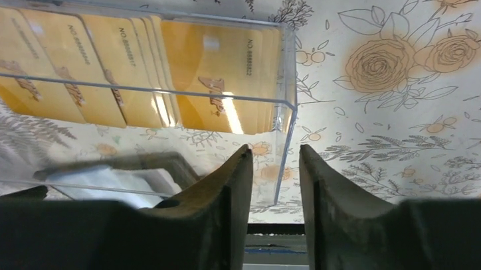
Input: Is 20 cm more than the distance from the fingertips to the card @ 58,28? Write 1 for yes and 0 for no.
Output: 1
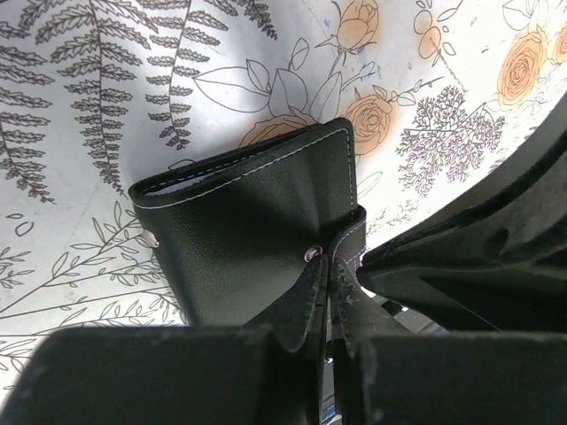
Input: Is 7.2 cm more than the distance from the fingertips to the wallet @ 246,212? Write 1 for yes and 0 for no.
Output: 1
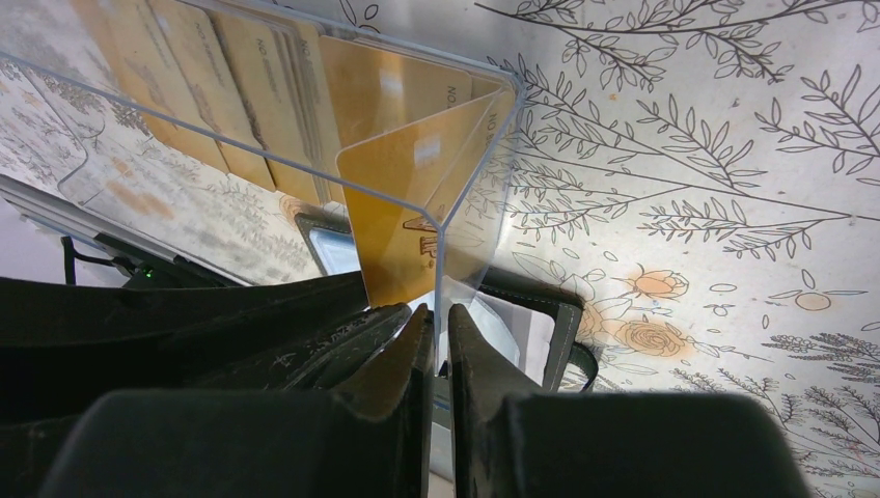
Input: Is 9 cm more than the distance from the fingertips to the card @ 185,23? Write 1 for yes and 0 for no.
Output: 0
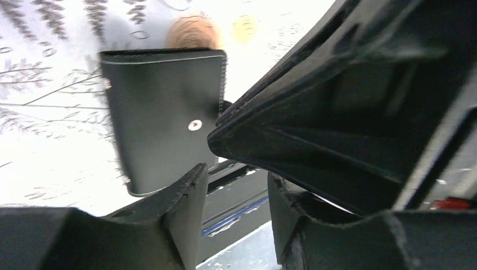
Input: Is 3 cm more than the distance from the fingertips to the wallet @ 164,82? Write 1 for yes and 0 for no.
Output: 0
